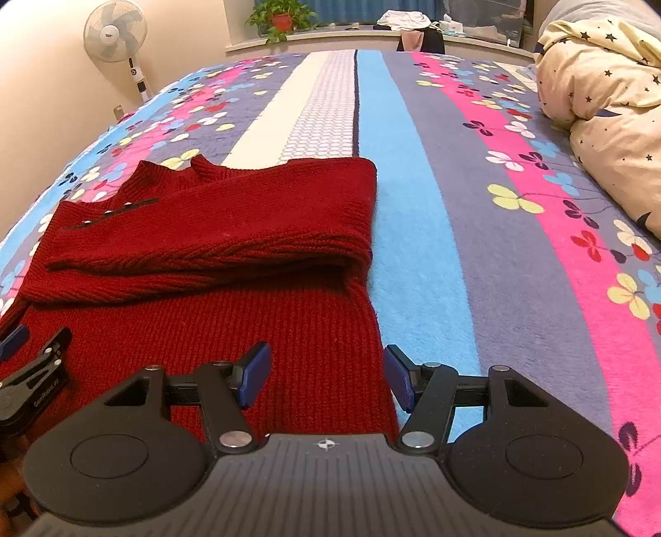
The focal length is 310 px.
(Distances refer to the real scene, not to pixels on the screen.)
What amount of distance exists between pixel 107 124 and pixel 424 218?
208.7 cm

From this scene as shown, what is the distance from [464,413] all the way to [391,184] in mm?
271

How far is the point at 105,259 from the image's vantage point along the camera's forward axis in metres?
0.251

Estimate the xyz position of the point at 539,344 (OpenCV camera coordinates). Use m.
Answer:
(0.170, 0.054, 0.201)

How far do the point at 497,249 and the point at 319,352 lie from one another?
0.204 m

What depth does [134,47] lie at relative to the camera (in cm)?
115.7

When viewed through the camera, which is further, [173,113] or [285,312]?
[173,113]

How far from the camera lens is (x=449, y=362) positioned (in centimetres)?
20.2

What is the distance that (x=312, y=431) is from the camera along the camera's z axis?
168mm

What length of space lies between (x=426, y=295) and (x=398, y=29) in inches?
71.14

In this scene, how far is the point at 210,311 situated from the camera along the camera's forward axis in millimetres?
232

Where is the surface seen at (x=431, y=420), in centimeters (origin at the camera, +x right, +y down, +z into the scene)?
(2.4, 3.3, 6.4)

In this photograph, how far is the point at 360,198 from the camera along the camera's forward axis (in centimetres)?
26.1

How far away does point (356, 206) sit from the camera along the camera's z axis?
0.248 meters

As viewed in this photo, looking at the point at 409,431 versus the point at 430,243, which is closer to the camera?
the point at 409,431

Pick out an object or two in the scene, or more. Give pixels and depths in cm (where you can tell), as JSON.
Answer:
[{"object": "cream star-patterned duvet", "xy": [607, 115]}, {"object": "striped flowered bedspread", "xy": [475, 231], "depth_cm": 29.1}, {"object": "dark red knitted sweater", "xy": [231, 256], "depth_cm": 22.6}]

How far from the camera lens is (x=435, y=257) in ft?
0.885

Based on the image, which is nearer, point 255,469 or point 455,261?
point 255,469
